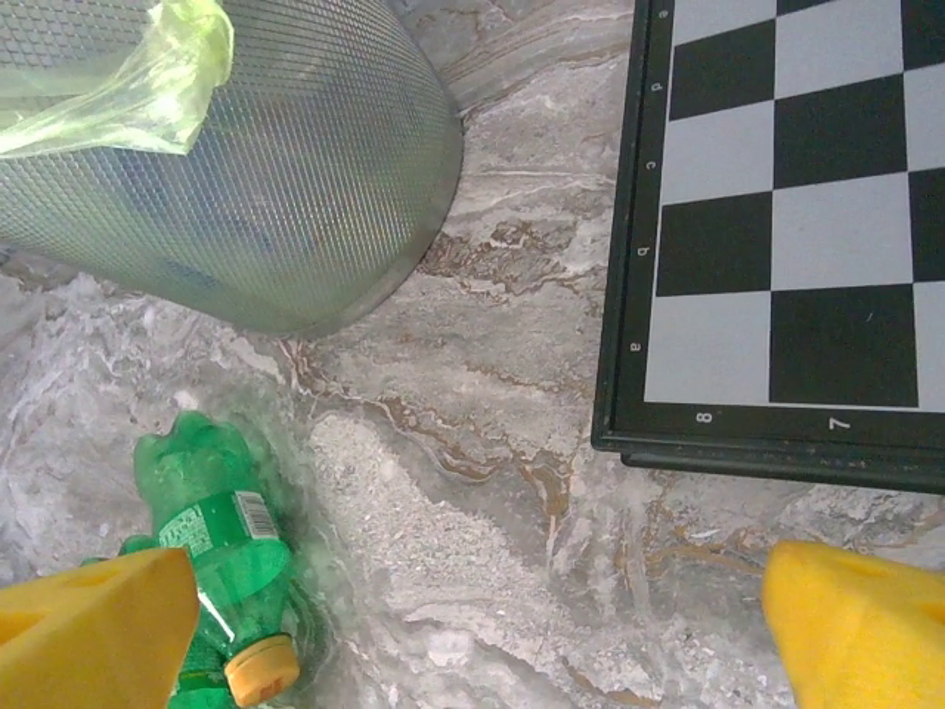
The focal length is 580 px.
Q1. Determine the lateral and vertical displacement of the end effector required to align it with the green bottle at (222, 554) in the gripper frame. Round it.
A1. Shift 12cm to the left and 13cm down.

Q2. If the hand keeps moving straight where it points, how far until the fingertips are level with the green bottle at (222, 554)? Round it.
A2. It's 14cm.

